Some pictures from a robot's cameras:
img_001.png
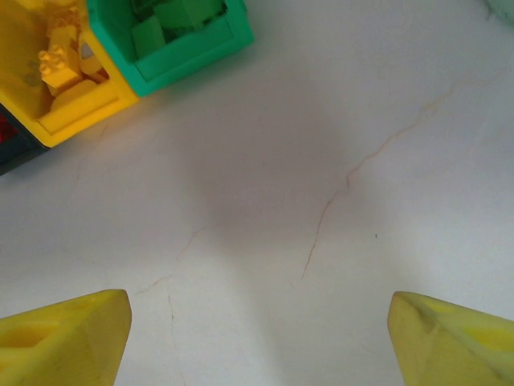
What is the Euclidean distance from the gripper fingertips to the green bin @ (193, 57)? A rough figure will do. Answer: 10 inches
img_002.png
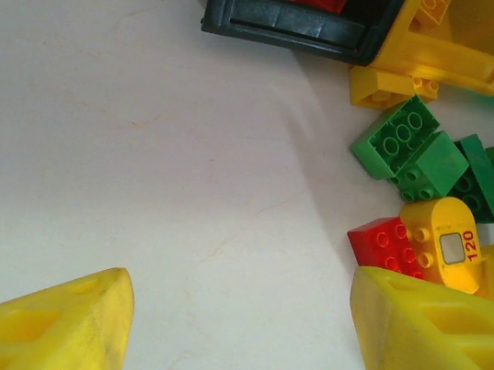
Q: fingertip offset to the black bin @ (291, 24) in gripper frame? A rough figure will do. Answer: right 1 inch, up 2 inches, forward 7 inches
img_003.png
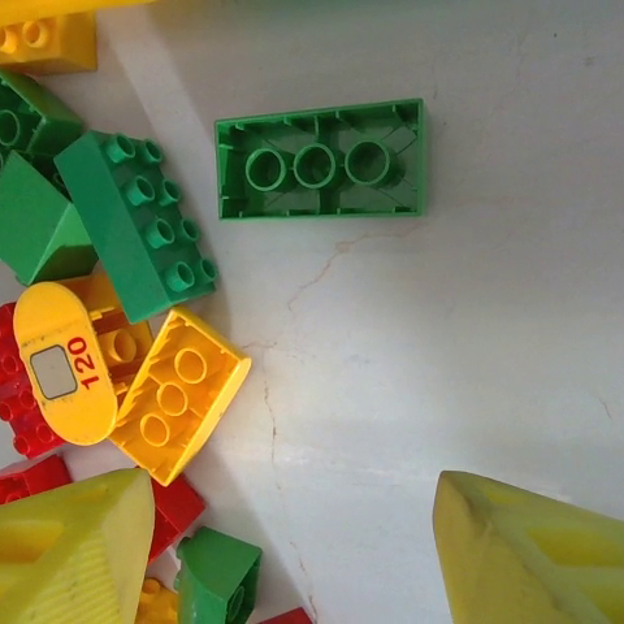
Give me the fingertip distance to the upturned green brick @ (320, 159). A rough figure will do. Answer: 4 inches
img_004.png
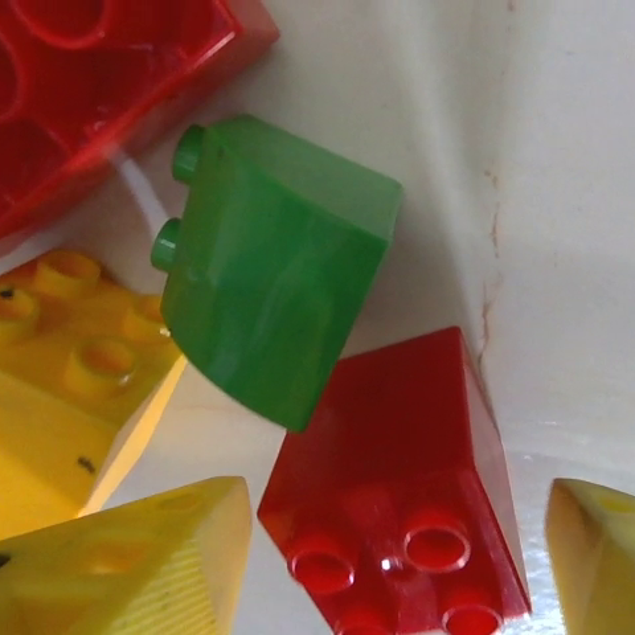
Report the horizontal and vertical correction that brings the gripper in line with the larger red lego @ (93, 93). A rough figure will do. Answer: left 2 inches, up 3 inches
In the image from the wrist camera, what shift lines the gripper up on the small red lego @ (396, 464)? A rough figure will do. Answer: left 0 inches, up 1 inch
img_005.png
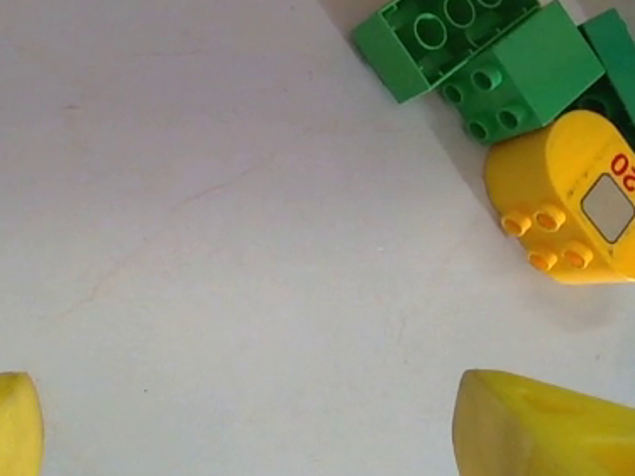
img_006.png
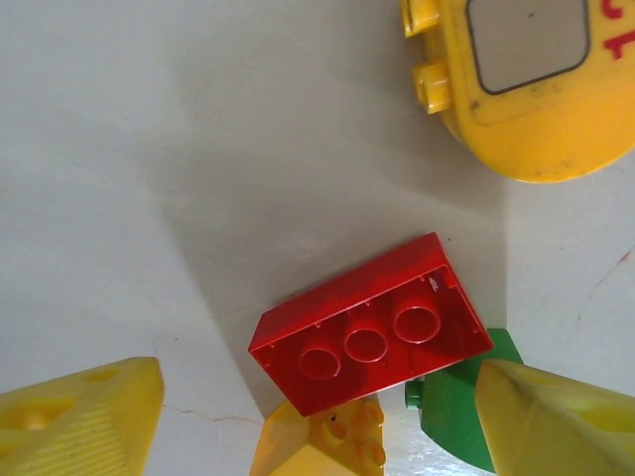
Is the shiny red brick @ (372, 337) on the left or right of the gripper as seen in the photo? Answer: right
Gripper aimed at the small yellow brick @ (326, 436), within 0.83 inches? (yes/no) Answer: no
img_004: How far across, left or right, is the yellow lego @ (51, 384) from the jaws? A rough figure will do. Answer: left 2 inches
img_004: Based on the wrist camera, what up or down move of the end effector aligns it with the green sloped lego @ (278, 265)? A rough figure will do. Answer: up 2 inches
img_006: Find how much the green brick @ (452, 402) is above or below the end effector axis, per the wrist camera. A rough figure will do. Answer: down 1 inch
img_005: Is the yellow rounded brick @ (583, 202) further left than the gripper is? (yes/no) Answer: no
